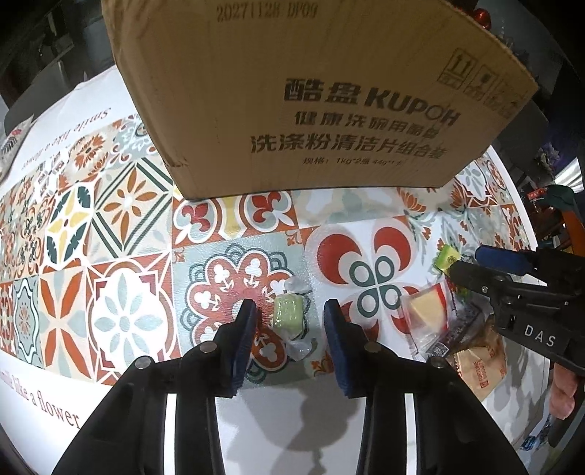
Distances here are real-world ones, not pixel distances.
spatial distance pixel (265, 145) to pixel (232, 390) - 11.5 cm
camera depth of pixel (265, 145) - 11.1 cm
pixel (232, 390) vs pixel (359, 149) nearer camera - pixel (232, 390)
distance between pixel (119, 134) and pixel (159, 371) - 25.7 cm
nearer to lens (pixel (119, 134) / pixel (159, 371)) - pixel (159, 371)
